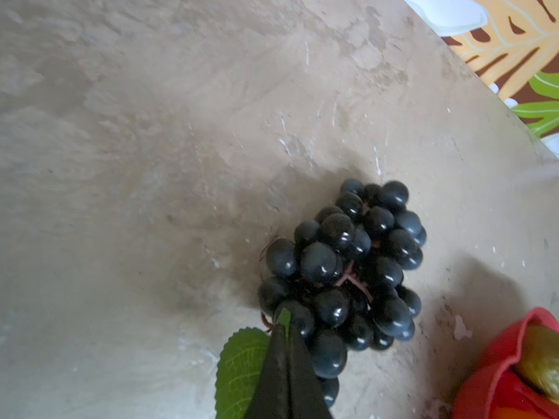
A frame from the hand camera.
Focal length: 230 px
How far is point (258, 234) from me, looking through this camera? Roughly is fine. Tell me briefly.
Point (258, 234) is at a depth of 6 inches.
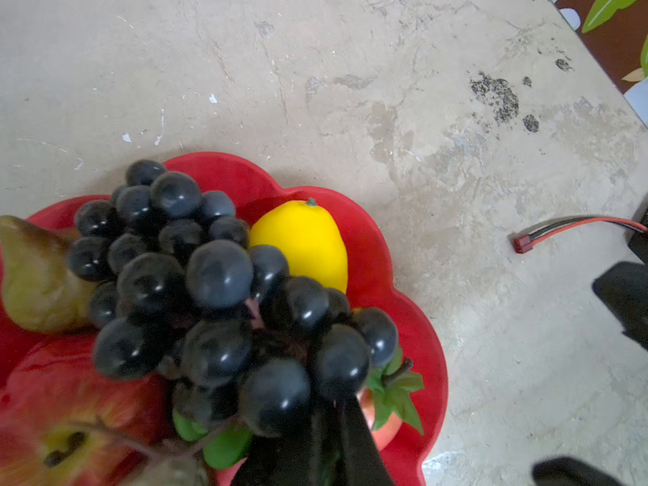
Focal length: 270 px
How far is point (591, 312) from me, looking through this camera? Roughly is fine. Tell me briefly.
Point (591, 312) is at a depth of 9 inches.
